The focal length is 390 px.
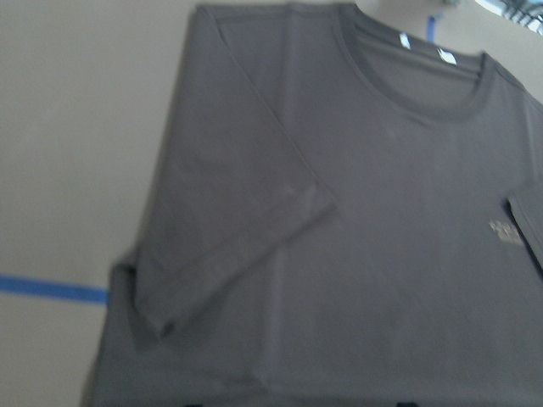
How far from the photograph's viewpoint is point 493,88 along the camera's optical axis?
43.9cm

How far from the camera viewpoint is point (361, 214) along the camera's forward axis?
330 mm

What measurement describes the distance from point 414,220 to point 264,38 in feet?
0.682

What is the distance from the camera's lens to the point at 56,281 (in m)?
0.239

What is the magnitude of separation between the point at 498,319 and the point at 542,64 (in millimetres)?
340

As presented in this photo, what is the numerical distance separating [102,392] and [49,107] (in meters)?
0.187

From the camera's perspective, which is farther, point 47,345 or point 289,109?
point 289,109

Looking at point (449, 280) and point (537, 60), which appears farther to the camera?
point (537, 60)

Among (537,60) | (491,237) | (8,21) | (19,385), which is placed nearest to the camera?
(19,385)

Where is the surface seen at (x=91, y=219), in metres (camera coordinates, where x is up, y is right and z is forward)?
(-0.009, -0.117, 0.256)

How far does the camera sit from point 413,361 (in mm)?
307

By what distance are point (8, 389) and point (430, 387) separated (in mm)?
286

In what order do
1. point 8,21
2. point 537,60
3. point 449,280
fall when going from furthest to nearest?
point 537,60 → point 449,280 → point 8,21

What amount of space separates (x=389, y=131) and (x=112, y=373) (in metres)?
0.297

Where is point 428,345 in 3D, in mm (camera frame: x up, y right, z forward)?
(-112, 126, 316)

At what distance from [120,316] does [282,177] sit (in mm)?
153

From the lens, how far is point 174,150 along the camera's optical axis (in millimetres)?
289

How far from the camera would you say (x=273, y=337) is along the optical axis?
274 millimetres

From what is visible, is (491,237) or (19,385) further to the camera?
(491,237)

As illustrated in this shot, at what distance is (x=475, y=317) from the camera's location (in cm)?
34.0

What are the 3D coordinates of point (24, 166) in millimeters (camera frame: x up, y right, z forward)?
(25, -158, 251)

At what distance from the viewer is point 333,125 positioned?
34.6cm

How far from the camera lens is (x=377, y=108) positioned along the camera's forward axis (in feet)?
1.212
